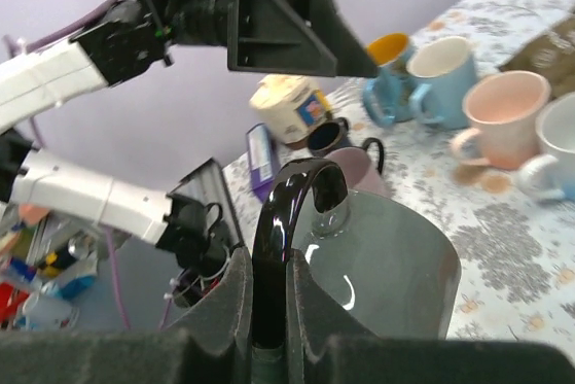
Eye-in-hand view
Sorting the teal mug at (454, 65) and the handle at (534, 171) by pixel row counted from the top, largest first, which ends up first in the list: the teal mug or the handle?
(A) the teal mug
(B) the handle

B

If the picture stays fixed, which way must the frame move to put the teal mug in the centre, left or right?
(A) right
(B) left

A

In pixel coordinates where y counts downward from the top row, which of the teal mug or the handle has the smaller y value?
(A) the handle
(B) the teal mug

B

